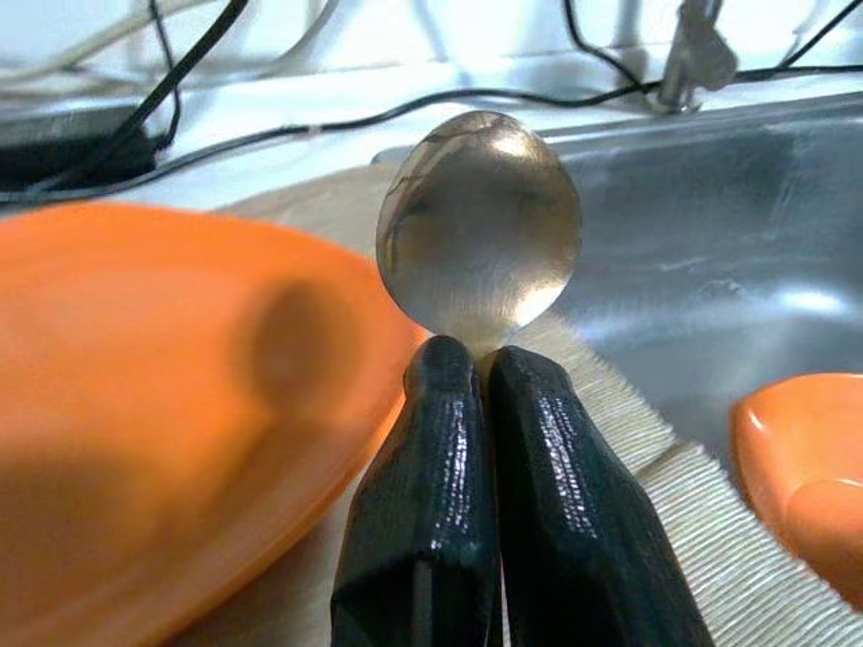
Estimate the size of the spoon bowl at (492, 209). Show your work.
Actual span ≈ 4.6 cm
Endpoints: (422, 324), (537, 137)
Span in pixels = sqrt((537 - 422)^2 + (324 - 137)^2) = 220 px
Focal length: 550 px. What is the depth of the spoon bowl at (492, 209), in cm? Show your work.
Distance = focal length * actual span / span in pixels = 550 * 4.6 / 220 = 11.5 cm
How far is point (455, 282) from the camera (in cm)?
11.0
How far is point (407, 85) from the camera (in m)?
0.430
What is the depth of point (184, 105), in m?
0.381
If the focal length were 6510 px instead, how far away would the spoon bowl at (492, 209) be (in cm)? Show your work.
Distance = focal length * actual span / span in pixels = 6510 * 4.6 / 220 = 136.1 cm
